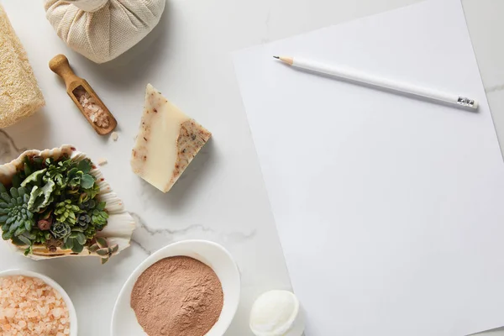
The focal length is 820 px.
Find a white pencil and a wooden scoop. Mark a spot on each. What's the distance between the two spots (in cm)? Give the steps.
White pencil: pixel (380, 81), depth ≈ 73.6 cm
Wooden scoop: pixel (88, 99), depth ≈ 73.0 cm
Gap in the image plane ≈ 26.1 cm
Depth gap = 73.6 - 73.0 = 0.6 cm
Distance = √(gap in the image plane² + depth gap²) = √(26.1² + 0.6²) = 26.1 cm
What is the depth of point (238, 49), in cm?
74.2
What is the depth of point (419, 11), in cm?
74.2
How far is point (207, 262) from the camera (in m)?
0.726
